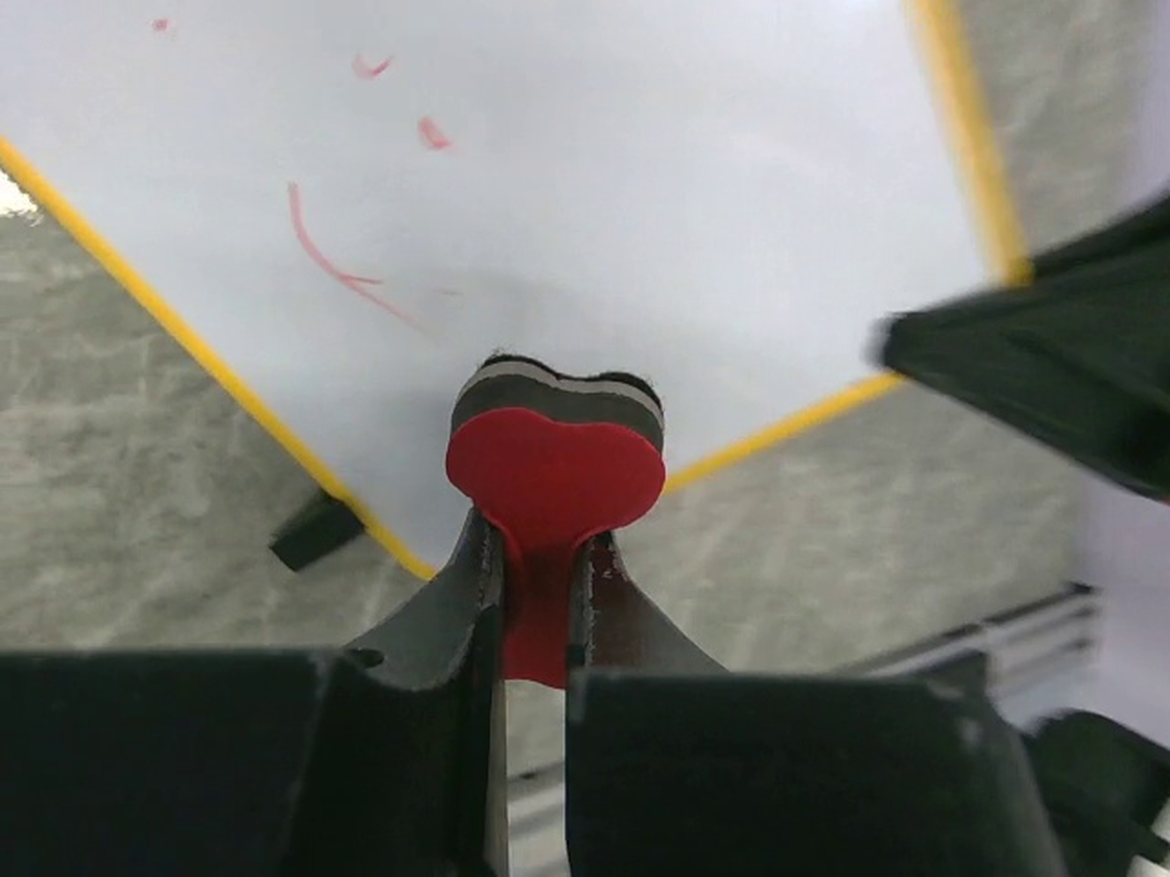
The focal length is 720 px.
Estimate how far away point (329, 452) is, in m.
0.23
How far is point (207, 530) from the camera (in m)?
0.24
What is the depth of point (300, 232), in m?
0.19
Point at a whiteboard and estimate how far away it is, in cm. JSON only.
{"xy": [368, 196], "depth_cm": 18.7}
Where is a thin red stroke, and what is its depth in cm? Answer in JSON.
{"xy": [326, 265], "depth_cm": 19.8}
